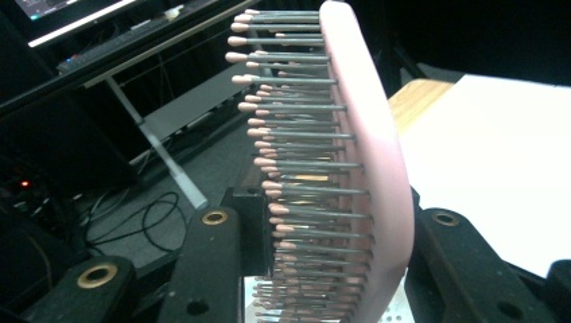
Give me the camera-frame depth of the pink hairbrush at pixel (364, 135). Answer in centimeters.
6.5 centimeters.
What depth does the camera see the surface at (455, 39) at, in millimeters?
1202 millimeters.
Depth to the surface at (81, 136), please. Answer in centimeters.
138.2 centimeters.
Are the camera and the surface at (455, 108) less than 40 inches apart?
Yes.
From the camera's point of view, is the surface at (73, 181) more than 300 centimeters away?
No.
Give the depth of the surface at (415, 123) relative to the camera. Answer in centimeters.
45.9 centimeters.
